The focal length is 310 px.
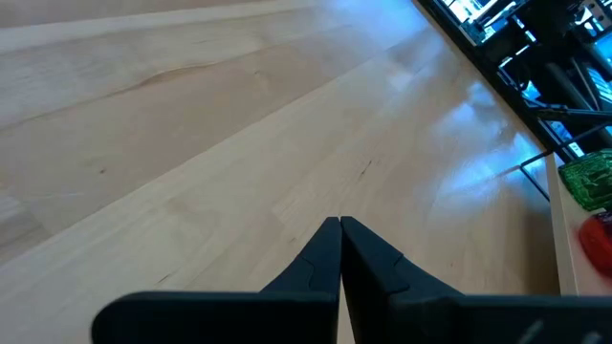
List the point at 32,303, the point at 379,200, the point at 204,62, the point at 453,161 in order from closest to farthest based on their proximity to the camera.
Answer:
the point at 32,303, the point at 204,62, the point at 379,200, the point at 453,161

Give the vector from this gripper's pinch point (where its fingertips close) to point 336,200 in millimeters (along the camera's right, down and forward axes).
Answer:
(8, -2, 100)

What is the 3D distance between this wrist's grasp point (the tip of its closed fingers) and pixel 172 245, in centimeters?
7.8

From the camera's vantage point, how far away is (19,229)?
11.1 cm

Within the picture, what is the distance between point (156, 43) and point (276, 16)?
5.08 inches

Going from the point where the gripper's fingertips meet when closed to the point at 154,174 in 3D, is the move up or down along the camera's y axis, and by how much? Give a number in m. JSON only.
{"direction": "up", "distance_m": 0.019}

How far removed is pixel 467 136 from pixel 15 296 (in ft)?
1.425

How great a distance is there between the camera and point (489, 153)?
16.30 inches

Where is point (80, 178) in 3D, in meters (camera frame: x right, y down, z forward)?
(-0.097, 0.001, 0.130)

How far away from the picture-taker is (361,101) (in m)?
0.290

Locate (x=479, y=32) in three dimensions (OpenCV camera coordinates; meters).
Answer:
(0.332, -0.279, 0.596)

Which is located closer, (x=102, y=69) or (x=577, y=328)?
(x=577, y=328)

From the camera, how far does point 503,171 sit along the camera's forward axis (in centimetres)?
41.2

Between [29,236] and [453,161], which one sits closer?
[29,236]

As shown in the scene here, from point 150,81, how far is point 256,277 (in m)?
0.122

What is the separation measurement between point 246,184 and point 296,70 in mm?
125

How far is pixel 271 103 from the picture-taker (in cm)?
21.9

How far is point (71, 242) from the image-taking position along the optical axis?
118 millimetres

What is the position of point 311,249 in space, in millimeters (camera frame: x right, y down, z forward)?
(1, 19, 77)

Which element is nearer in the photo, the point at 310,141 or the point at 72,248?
the point at 72,248

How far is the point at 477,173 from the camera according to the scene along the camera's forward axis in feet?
1.182

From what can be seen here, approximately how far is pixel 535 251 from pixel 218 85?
379mm

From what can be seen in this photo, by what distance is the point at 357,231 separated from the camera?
3.59 inches

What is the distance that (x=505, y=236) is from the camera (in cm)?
32.4

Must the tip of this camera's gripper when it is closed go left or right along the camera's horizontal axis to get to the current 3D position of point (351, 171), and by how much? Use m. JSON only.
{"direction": "right", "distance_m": 0.022}

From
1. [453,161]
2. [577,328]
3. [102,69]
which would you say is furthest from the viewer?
[453,161]

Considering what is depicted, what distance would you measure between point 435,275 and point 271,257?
0.448 ft
